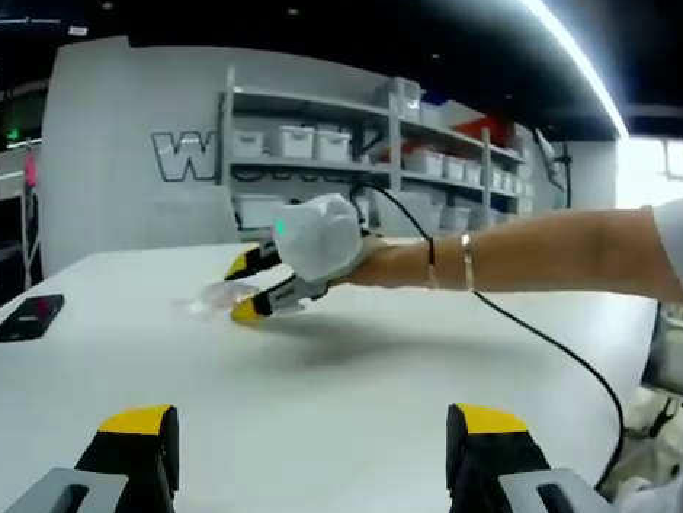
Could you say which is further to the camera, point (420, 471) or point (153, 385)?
point (153, 385)

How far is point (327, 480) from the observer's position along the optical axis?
0.129m

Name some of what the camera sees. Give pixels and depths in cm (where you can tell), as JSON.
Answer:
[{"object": "faint glint", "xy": [207, 303], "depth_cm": 40.2}, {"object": "dark phone", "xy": [29, 318]}]

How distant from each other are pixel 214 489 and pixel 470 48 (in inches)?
145.45

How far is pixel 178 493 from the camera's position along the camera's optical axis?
4.03 inches

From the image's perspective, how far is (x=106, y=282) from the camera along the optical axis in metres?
0.489

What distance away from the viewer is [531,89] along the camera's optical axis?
10.105ft

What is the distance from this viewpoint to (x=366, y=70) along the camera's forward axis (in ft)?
10.264

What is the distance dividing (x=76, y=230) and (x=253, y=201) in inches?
62.24

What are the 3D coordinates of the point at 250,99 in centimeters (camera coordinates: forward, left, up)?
(217.9, 69.7, 127.5)

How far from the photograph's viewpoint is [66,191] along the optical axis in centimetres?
173.4

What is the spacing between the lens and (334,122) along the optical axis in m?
2.928

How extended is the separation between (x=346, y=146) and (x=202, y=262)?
2.029 metres

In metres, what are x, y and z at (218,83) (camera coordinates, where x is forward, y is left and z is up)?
(2.441, 1.118, 1.674)

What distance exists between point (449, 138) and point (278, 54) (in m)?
2.045

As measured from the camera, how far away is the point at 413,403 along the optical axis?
203 mm

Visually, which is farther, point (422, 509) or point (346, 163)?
point (346, 163)
